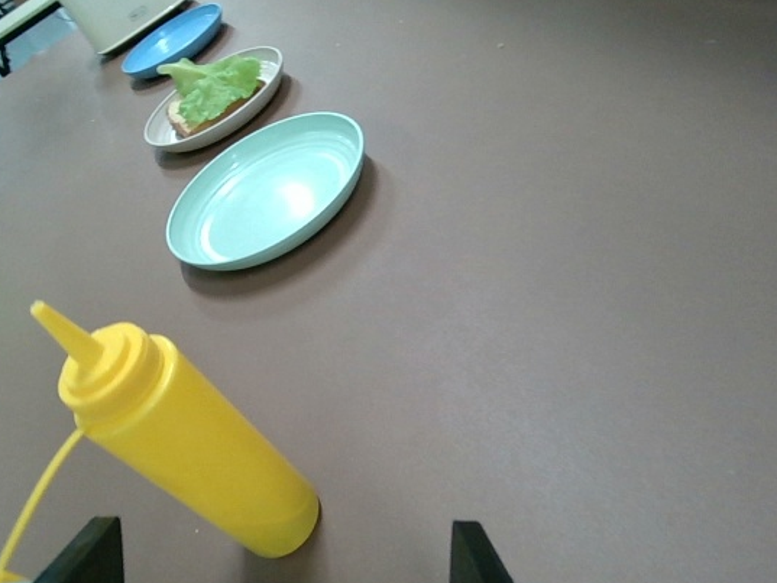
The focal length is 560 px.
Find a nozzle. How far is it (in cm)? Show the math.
Location: (80, 345)
Opposite edges: (34, 305), (98, 361)
Apparent span = √((98 − 34)² + (361 − 305)²) = 85 px
Physical span ≈ 2.9 cm
Distance = focal length × physical span ÷ apparent span = 560 × 2.9 ÷ 85 = 19.1 cm
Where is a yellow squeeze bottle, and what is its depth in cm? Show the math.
Location: (138, 398)
Opposite edges: (129, 463), (209, 382)
Apparent span = √((209 − 129)² + (463 − 382)²) = 114 px
Physical span ≈ 4.4 cm
Distance = focal length × physical span ÷ apparent span = 560 × 4.4 ÷ 114 = 21.6 cm
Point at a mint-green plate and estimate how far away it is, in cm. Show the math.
Location: (269, 193)
Opposite edges: (176, 255), (361, 131)
Apparent span = √((361 − 176)² + (255 − 131)²) = 223 px
Physical span ≈ 19.3 cm
Distance = focal length × physical span ÷ apparent span = 560 × 19.3 ÷ 223 = 48.5 cm
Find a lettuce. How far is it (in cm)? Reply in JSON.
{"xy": [207, 87], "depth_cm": 66.0}
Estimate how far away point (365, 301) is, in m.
0.39
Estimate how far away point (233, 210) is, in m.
0.53
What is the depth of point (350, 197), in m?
0.47
